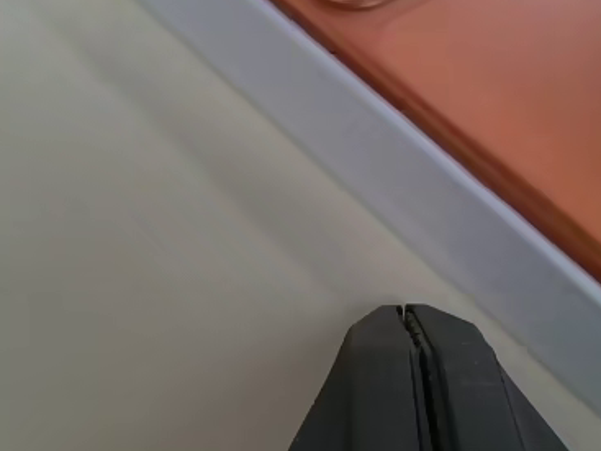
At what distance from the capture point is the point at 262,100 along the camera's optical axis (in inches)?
4.65

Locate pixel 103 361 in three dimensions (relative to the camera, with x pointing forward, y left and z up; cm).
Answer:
(8.9, 2.7, -1.9)

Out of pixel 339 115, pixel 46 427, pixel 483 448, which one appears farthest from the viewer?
pixel 339 115

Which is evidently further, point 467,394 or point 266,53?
point 266,53

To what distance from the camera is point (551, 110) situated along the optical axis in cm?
11.2

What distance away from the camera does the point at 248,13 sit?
110mm

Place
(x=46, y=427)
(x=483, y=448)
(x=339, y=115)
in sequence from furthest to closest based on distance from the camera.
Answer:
1. (x=339, y=115)
2. (x=46, y=427)
3. (x=483, y=448)

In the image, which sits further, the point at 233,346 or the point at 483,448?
the point at 233,346

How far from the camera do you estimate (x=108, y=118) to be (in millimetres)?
112

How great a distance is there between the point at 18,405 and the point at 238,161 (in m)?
0.052

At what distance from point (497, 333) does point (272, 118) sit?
5.4 centimetres

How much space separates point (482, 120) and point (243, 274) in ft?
0.148

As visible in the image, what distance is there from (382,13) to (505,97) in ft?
0.084

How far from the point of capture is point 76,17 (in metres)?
0.123

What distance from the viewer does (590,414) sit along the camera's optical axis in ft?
0.326

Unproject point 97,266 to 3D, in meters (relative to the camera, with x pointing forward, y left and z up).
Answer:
(0.096, 0.029, -0.006)

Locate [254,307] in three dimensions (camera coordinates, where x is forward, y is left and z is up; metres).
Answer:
(0.098, 0.007, -0.013)

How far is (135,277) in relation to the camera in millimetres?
97

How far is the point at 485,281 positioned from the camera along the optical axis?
102mm

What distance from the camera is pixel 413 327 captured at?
0.280 feet

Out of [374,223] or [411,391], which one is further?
[374,223]

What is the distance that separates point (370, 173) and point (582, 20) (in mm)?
61
